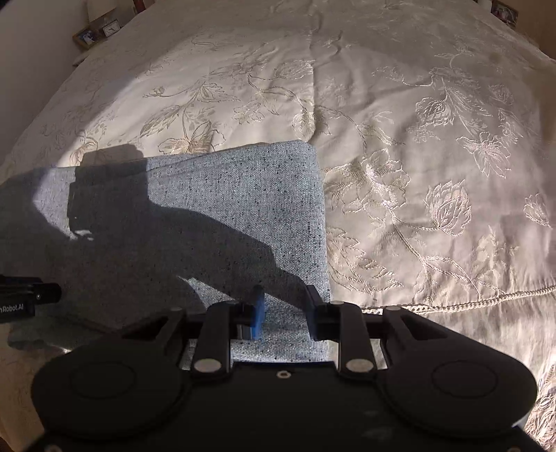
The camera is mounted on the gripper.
> Next, the distance between point x=127, y=289 and the bedspread near x=434, y=156. [millimetres] A rough figure will do. Format: JSON
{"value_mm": 281}
